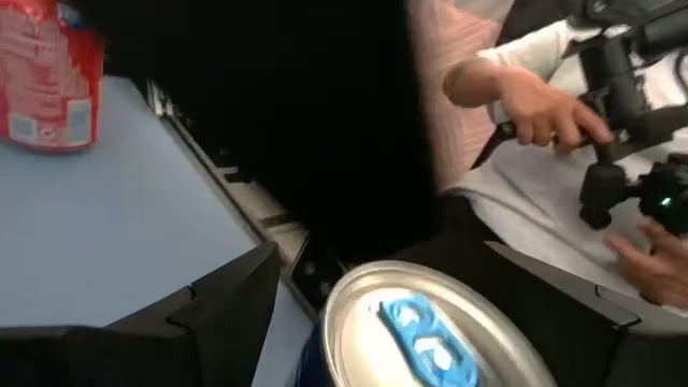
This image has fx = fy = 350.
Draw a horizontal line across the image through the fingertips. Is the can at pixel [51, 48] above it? Yes.
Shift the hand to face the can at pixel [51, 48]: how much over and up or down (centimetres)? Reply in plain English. Move 21.5 centimetres left and 7.0 centimetres up to align with the can at pixel [51, 48].
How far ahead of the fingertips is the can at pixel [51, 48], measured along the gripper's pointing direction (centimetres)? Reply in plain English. Close to 16.0 centimetres.
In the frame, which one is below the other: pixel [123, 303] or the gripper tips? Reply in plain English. Pixel [123, 303] appears below the gripper tips in the frame.
